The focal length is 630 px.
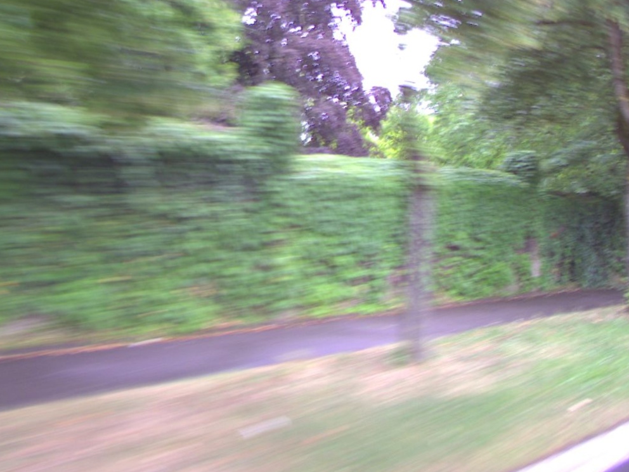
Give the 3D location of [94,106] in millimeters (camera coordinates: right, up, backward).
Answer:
(-2106, 1195, -5807)

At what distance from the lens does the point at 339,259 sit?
10.5m

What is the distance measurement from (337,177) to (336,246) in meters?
1.08

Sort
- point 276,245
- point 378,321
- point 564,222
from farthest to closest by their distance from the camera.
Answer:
point 564,222 > point 378,321 > point 276,245

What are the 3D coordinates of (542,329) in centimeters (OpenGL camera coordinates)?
(307, -123, -908)

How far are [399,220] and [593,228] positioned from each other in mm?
9608

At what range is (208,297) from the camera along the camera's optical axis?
853 centimetres

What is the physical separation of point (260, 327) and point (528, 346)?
3412 mm

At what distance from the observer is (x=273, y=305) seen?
30.0 ft

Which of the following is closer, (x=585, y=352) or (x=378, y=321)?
(x=585, y=352)

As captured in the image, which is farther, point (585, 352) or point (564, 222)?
point (564, 222)

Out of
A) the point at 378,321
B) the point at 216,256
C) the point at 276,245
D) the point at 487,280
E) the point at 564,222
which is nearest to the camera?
the point at 216,256

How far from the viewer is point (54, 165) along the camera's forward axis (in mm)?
6764

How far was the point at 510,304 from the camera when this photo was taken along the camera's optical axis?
13.3 metres

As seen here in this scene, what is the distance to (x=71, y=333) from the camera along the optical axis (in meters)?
6.84

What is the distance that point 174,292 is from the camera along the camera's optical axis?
784cm

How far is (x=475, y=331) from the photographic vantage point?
30.1 ft

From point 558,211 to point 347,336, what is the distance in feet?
34.7

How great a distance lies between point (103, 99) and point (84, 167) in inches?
84.8

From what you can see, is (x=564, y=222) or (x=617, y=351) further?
(x=564, y=222)

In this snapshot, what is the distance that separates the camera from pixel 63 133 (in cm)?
677

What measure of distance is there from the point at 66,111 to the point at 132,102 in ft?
4.58

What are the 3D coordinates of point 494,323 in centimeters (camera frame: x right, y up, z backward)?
(275, -131, -1024)
